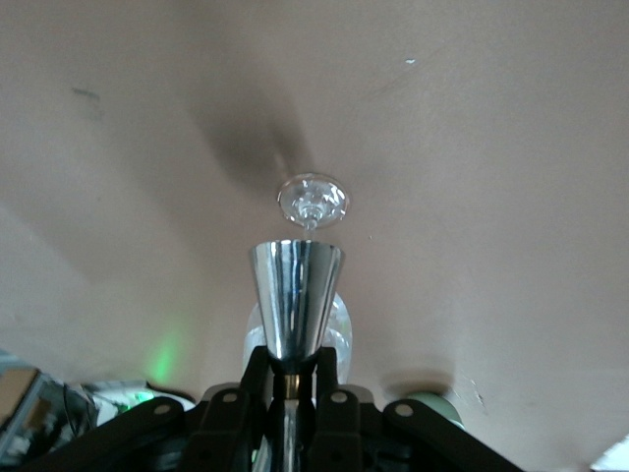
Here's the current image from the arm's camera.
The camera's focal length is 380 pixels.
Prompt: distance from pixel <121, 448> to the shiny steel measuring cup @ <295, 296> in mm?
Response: 71 mm

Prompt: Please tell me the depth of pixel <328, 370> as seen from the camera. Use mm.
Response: 140 mm

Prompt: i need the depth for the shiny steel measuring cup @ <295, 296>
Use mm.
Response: 144 mm

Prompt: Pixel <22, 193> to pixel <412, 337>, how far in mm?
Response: 510 mm

